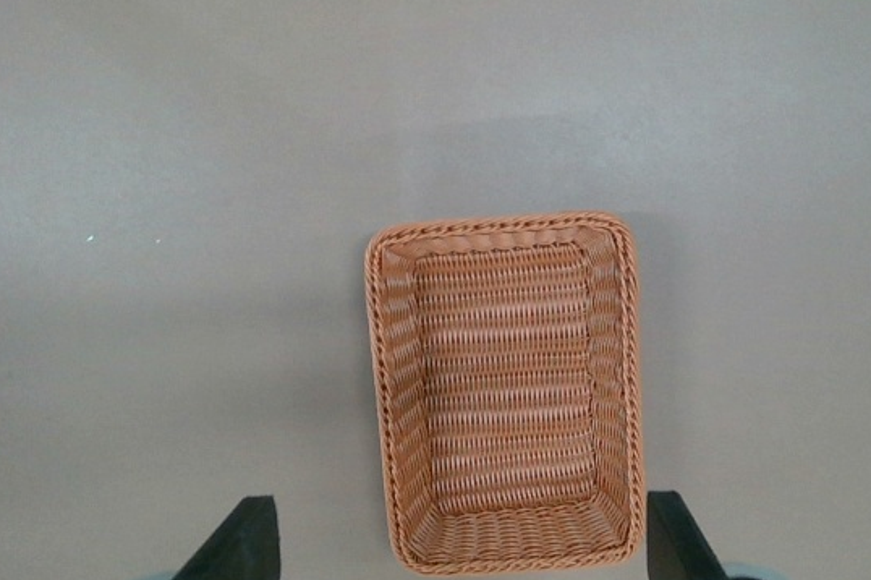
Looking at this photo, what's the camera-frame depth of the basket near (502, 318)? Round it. 24 in
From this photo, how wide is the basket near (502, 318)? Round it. 9 in
